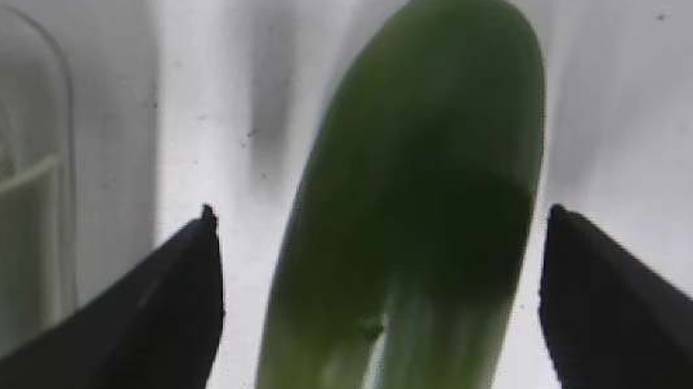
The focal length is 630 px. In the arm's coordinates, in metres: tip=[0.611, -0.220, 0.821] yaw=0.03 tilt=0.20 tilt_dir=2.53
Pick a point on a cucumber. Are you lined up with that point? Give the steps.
Cucumber: at (403, 253)
Going straight down, the gripper lands at: (380, 258)
Gap right in the picture ≈ 0.005 m
Gap up in the picture ≈ 0.004 m
Picture right, in the arm's axes = (cos(yaw), sin(yaw)) = (cos(0.03), sin(0.03)) = (1.000, 0.030)
Picture up, in the arm's axes = (-sin(yaw), cos(yaw)) = (-0.030, 1.000)
Move = gap right × picture right + gap up × picture up = 0.005 × (1.000, 0.030) + 0.004 × (-0.030, 1.000) = (0.005, 0.004) m
Goal = tip + move = (0.611, -0.220) + (0.005, 0.004) = (0.616, -0.216) m
Length of the move = √(0.005² + 0.004²) = 0.006 m
Lined up (within 0.02 m)? 0.006 < 0.02, so yes
